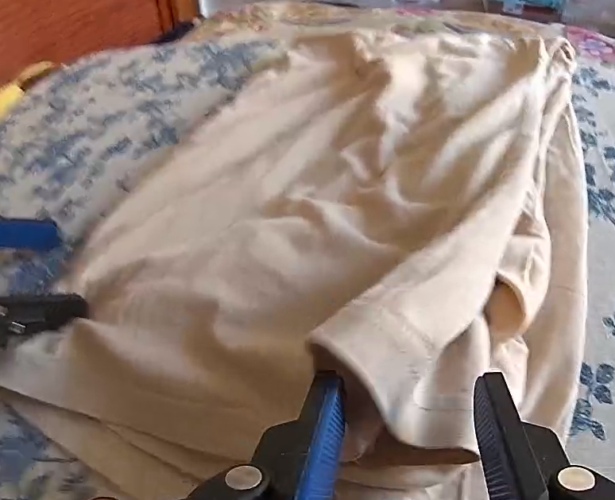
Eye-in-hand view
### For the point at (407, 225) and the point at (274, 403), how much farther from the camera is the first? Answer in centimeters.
4.2 cm

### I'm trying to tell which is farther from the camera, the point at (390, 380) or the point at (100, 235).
the point at (100, 235)

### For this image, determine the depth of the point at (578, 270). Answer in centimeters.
19.4 cm

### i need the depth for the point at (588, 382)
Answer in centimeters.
16.9 cm

